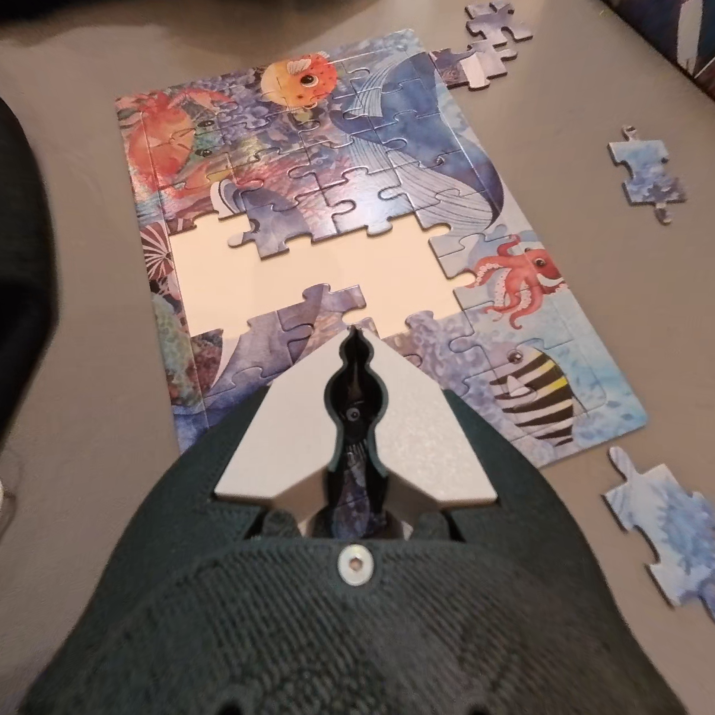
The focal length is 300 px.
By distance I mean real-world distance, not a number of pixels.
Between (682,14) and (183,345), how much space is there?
38.3 centimetres

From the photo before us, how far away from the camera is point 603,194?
0.598 ft

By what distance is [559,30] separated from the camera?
0.22 metres

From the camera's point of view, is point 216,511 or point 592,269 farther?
point 592,269

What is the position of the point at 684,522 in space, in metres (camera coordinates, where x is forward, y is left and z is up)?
(0.132, -0.144, -0.073)

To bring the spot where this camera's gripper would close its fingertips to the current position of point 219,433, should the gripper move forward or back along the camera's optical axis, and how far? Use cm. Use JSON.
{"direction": "back", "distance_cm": 7.4}

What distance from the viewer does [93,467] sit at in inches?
5.51

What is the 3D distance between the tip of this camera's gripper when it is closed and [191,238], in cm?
11.3

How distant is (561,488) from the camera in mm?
137

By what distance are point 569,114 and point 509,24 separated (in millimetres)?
94

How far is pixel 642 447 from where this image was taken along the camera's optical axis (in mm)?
141

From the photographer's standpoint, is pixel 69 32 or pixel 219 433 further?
pixel 69 32

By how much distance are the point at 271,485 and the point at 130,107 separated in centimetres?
27.4

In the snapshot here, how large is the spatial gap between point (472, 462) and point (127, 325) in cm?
17.8

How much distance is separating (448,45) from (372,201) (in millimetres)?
150

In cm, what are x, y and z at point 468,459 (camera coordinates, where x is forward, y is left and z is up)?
(7.2, -2.7, -2.5)

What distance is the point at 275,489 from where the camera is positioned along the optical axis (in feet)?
0.21

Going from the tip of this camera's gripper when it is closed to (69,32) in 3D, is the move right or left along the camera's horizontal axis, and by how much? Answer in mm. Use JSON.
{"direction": "left", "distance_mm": 213}

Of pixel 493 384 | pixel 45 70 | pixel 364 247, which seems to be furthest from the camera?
pixel 45 70

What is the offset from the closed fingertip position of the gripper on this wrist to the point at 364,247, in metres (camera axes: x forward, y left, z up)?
(0.020, -0.004, 0.049)

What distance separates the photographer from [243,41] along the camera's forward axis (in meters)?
0.22

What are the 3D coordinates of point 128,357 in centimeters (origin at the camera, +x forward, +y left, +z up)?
(15.5, 11.8, 0.0)

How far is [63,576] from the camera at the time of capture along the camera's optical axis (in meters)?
0.13

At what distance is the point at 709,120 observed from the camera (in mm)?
198

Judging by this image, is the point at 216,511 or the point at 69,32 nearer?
the point at 216,511

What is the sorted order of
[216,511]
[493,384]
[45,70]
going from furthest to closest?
[45,70], [493,384], [216,511]

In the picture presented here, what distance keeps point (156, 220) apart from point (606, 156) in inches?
11.08
